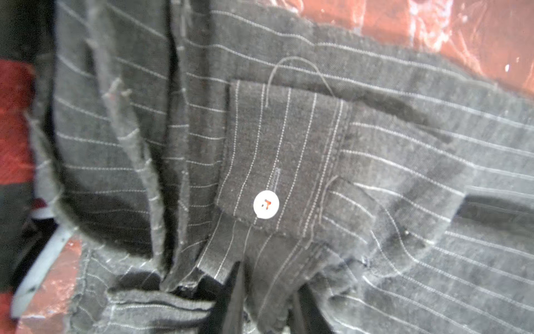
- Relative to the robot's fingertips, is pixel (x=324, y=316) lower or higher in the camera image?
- lower
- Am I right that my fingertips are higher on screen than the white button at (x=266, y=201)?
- no
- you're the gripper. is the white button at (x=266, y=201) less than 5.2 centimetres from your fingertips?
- yes
